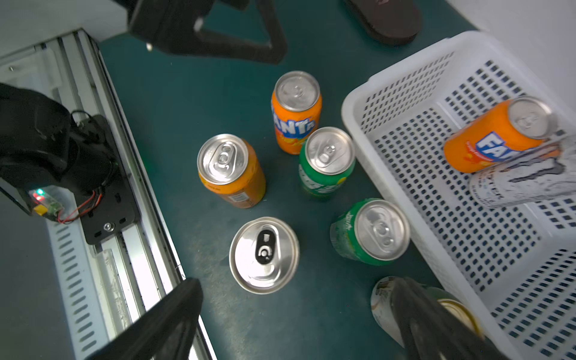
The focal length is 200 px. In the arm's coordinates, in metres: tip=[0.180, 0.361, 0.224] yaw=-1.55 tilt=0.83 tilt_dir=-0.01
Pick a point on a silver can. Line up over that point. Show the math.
Silver can: at (265, 253)
Where the gripper would land: (291, 278)
Error right in the picture ~ -0.022 m
Error up in the picture ~ 0.016 m
Picture right, in the arm's axes = (cos(yaw), sin(yaw)) = (cos(-1.55), sin(-1.55)) = (0.021, -1.000)
Picture up, in the arm's axes = (-sin(yaw), cos(yaw)) = (1.000, 0.021)
Move = error right * picture right + error up * picture up = -0.022 * (0.021, -1.000) + 0.016 * (1.000, 0.021) = (0.016, 0.022) m
New position = tip + move = (0.180, 0.361) + (0.016, 0.022) = (0.196, 0.383) m
Length of the move = sqrt(0.016**2 + 0.022**2) = 0.027 m
Already lined up (within 0.02 m)? 0.027 >= 0.02, so no
